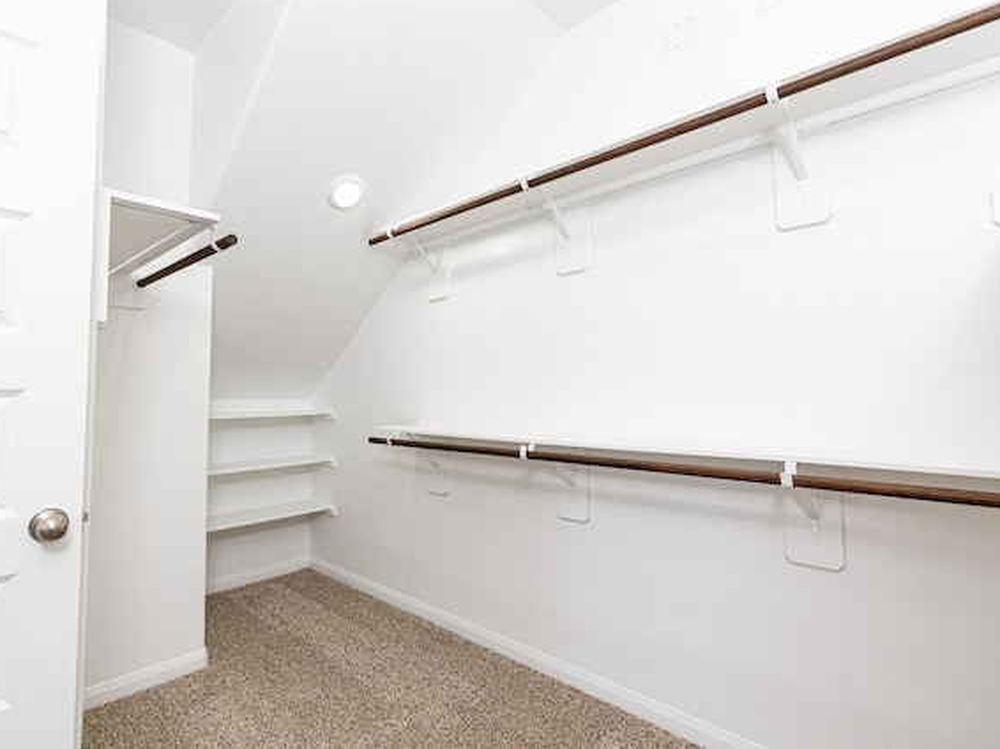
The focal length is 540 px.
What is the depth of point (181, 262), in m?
1.673
